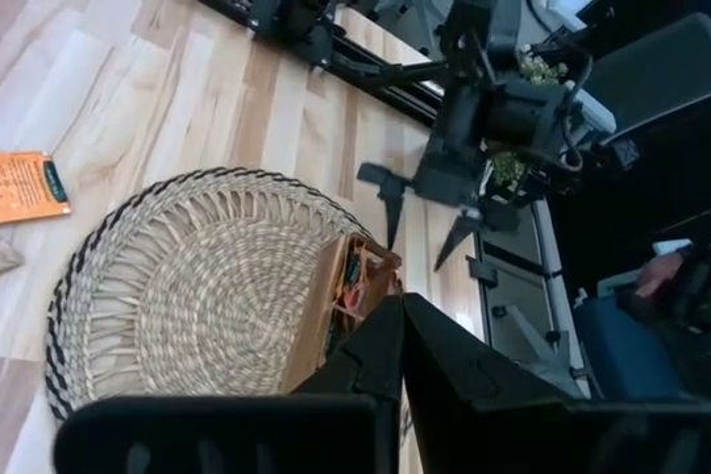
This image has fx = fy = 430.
(1) If the gripper were to line up with the small orange tea sachet at (3, 188), would it shift left or right? Reply in plain English.
Solution: The lateral correction needed for the small orange tea sachet at (3, 188) is to the left.
(2) How much farther forward along the gripper's axis is the small orange tea sachet at (3, 188) than the fingertips? Reply in plain English.
Solution: Looking down the gripper's axis, the fingertips are behind the small orange tea sachet at (3, 188) by 24.6cm.
